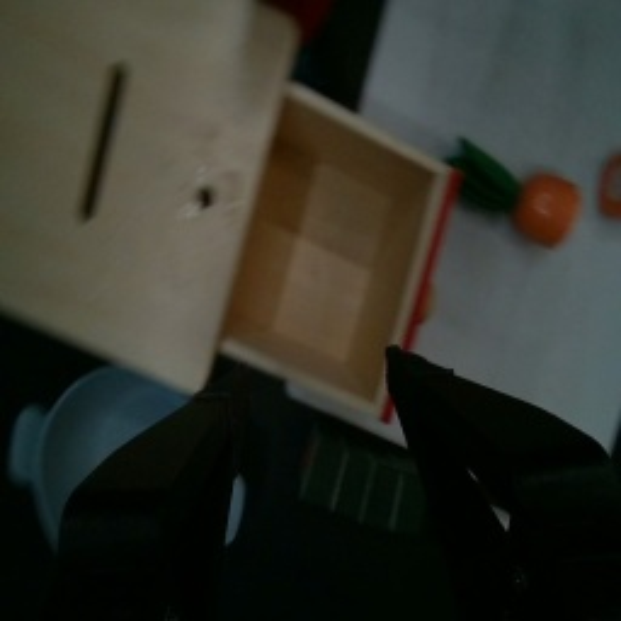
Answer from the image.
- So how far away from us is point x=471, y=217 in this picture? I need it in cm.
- about 31.3 centimeters
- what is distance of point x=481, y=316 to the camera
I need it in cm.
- about 31.9 centimeters
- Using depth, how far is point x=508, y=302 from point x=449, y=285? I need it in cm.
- about 5.3 centimeters
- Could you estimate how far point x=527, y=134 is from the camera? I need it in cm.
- about 31.3 centimeters
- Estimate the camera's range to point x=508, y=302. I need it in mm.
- about 320 millimeters
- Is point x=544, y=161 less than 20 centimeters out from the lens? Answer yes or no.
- no
